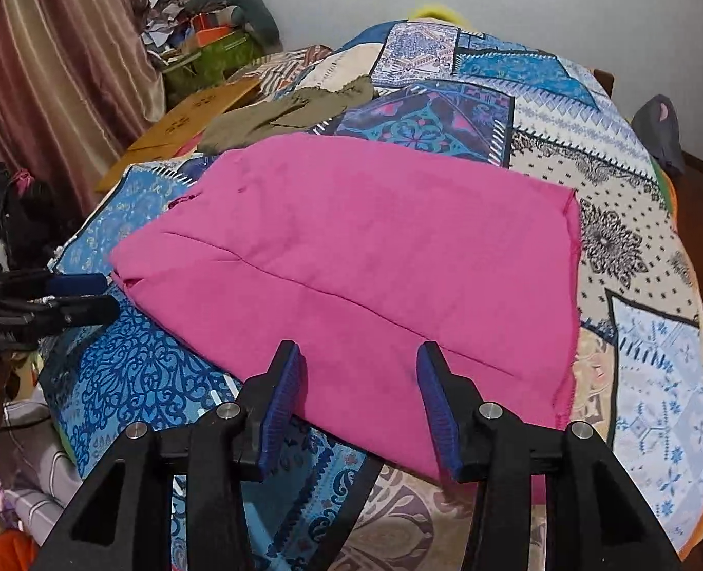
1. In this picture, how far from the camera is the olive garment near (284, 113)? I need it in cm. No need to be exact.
46 centimeters
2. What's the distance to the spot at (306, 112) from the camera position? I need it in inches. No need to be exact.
18 inches
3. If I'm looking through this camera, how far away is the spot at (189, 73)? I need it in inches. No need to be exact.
49 inches
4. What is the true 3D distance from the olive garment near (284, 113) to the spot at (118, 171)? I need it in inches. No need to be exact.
22 inches
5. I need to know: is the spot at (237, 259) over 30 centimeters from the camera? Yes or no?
no
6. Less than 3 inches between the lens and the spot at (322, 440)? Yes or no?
no
